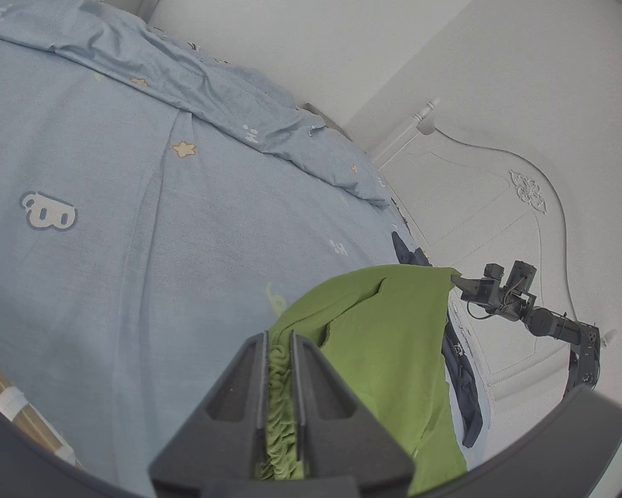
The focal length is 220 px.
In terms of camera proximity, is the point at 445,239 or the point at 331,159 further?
the point at 445,239

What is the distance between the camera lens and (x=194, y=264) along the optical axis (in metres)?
0.18

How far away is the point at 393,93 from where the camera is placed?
4.227ft

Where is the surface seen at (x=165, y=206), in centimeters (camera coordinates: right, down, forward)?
(-14.5, -4.0, 18.6)

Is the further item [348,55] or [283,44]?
[348,55]

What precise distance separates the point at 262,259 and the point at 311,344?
175 mm

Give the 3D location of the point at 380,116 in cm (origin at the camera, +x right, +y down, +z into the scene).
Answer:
(52.0, -91.3, 136.0)

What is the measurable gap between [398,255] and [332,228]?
0.31m

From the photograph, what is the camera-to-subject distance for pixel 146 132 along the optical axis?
208mm

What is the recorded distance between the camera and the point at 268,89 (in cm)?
50.7

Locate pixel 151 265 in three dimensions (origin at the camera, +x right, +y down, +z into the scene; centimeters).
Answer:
(-13.0, 1.7, 15.1)

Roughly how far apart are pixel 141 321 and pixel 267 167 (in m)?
0.34

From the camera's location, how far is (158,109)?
24.4 centimetres

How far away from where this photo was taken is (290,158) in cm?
46.4

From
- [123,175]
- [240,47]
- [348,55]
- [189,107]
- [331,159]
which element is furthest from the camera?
[348,55]

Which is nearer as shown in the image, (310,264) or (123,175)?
(123,175)

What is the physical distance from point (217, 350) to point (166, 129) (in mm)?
296

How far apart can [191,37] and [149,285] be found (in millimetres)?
1424

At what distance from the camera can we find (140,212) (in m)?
0.16

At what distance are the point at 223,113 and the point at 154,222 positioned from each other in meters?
0.29

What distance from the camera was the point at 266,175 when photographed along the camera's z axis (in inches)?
14.41

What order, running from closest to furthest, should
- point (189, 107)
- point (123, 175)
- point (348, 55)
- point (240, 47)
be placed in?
point (123, 175) < point (189, 107) < point (240, 47) < point (348, 55)

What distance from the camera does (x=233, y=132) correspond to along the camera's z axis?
0.35m
